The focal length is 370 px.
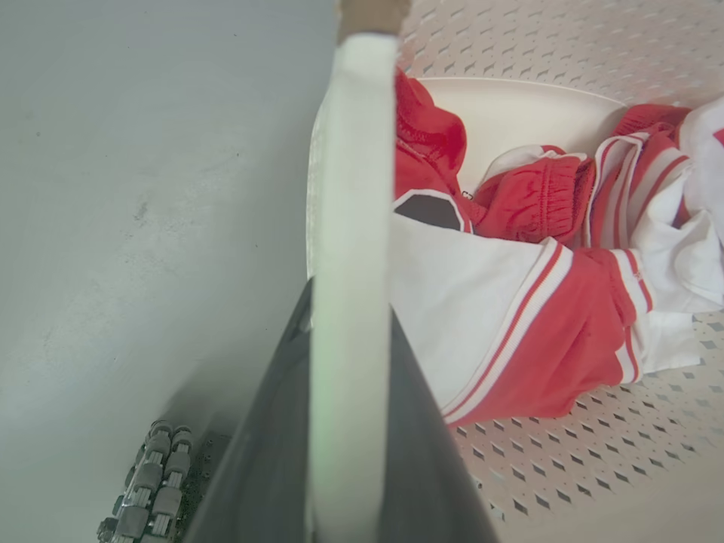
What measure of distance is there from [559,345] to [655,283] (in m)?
0.080

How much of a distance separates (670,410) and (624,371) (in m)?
0.036

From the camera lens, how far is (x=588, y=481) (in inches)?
8.04

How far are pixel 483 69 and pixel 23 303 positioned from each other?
0.306 meters

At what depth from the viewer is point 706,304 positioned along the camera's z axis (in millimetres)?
240

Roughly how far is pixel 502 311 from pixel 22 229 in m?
0.272

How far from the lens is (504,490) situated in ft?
0.653

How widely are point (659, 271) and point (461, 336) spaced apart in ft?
0.461

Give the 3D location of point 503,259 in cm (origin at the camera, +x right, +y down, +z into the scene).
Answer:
(7.5, -0.6, 19.8)

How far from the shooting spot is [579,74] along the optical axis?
0.741 feet

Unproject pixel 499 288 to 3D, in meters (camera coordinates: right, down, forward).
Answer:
(0.073, 0.009, 0.198)

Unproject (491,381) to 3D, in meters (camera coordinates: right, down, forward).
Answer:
(0.071, 0.060, 0.206)

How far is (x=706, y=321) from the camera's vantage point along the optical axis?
26.6 cm

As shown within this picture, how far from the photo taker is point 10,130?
7.68 inches

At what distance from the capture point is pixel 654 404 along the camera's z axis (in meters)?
0.255

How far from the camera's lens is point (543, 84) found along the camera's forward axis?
0.237 metres

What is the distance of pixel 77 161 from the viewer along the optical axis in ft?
0.660

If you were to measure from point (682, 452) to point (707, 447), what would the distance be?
0.016 m
